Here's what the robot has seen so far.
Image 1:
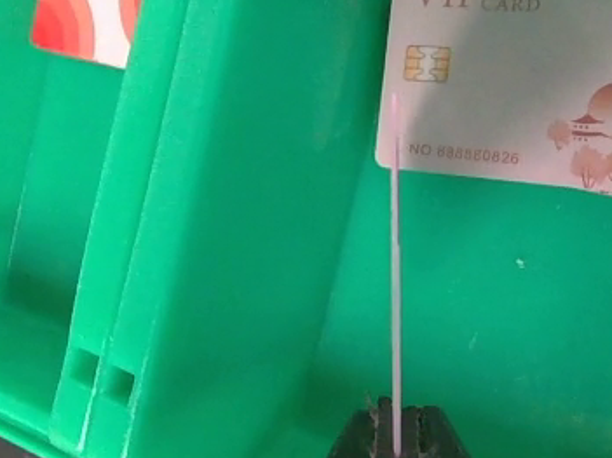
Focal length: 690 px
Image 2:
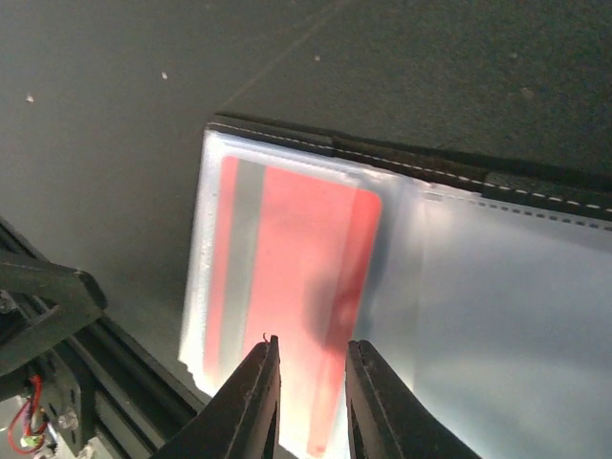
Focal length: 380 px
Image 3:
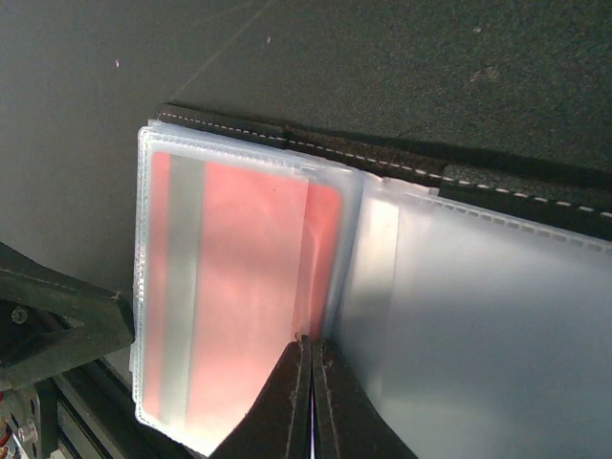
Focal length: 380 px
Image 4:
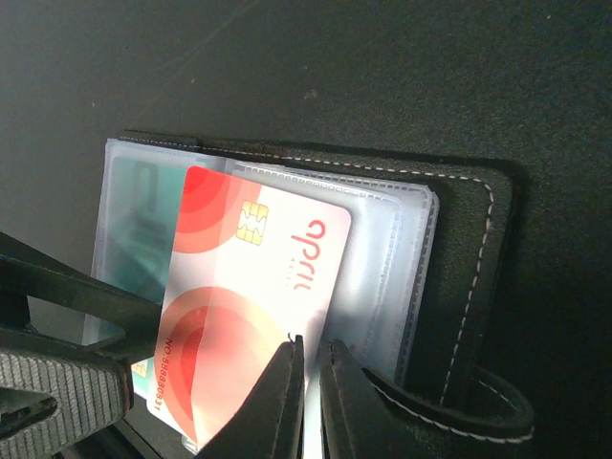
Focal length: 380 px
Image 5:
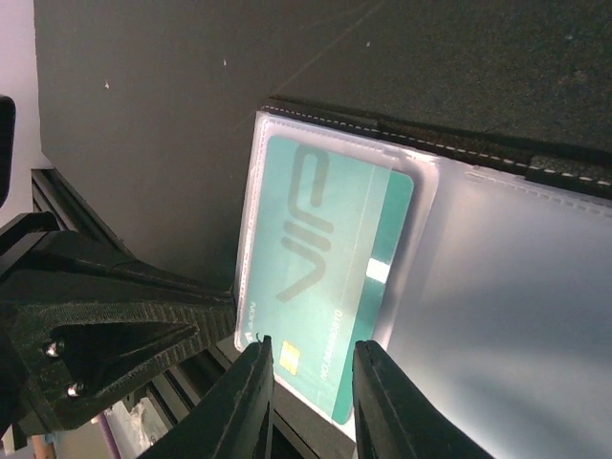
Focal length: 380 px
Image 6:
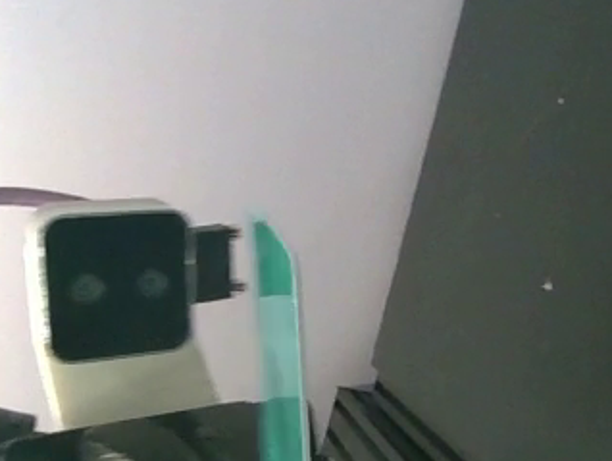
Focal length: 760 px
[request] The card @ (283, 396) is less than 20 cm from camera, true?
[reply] Yep.
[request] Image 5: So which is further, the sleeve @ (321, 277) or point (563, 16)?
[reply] The sleeve @ (321, 277).
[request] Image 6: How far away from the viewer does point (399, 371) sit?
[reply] 59.1 cm.
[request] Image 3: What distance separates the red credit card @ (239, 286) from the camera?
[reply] 11.2 cm.
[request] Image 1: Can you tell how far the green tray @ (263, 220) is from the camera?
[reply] 14.7 cm.
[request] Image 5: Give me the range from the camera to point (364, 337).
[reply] 11.2 cm.
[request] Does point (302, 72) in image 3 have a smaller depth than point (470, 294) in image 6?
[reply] Yep.
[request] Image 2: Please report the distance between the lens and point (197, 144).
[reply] 14.5 cm.
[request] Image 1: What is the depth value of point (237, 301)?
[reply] 14.7 cm.
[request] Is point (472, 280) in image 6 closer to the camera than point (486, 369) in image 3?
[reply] Nope.
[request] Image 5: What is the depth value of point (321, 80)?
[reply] 12.5 cm.
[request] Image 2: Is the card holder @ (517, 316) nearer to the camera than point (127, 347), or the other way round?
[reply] The card holder @ (517, 316).
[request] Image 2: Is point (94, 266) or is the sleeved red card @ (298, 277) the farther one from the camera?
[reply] Point (94, 266).
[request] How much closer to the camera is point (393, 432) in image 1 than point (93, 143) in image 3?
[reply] 7.6 cm.
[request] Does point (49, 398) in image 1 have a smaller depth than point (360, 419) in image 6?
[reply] Yep.
